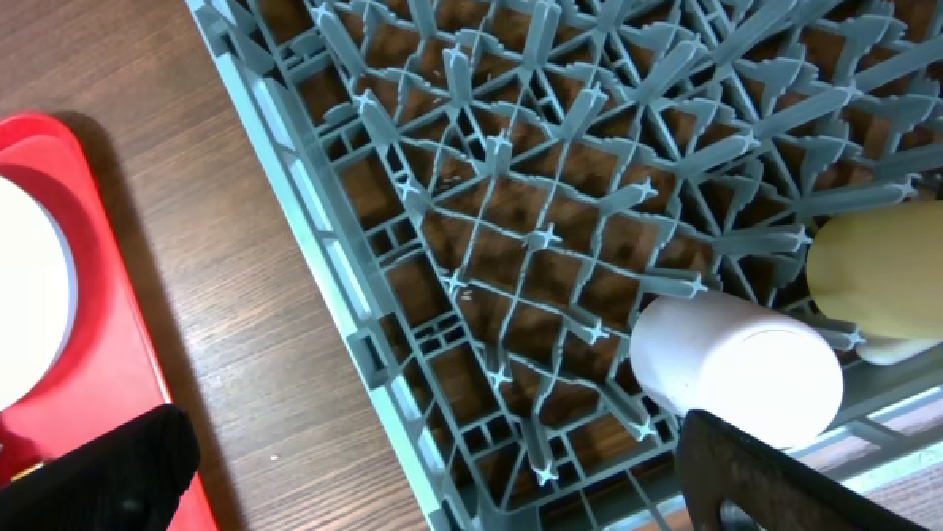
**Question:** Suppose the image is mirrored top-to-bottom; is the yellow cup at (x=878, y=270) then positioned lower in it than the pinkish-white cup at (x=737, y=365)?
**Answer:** yes

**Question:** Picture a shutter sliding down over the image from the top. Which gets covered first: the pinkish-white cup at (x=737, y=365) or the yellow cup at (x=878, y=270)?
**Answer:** the yellow cup

